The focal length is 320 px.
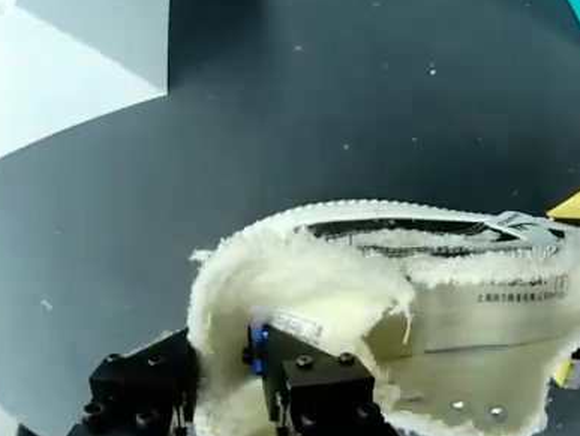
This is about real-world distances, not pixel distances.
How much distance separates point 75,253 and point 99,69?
15.9cm

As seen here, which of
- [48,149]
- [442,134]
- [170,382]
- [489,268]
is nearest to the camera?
[170,382]

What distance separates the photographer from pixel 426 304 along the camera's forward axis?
161mm

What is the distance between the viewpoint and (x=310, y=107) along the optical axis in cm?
19.4

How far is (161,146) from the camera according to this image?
212 millimetres

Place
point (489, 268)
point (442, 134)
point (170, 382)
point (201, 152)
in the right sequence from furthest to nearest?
1. point (201, 152)
2. point (442, 134)
3. point (489, 268)
4. point (170, 382)

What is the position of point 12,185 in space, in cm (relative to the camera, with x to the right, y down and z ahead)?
(-29.8, -3.8, 24.6)

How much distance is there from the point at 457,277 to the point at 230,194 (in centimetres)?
15.0

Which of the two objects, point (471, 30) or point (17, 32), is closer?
point (17, 32)

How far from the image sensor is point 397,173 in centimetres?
18.4

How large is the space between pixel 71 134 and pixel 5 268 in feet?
0.61

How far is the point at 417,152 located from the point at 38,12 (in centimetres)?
22.0

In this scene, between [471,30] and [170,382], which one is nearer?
[170,382]

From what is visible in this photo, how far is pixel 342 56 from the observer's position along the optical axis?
191 millimetres

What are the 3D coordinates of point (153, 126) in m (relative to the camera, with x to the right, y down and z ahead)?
(-0.100, -0.069, 0.213)

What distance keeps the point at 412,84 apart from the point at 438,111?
0.02 m

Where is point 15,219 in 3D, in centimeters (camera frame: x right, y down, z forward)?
(-28.8, 0.1, 24.3)

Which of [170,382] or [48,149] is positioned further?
[48,149]

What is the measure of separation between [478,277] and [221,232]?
0.16m

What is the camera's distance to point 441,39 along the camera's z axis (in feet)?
0.59

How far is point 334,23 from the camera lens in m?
0.19

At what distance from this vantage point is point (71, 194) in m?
0.23

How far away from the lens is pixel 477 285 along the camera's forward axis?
0.16 m
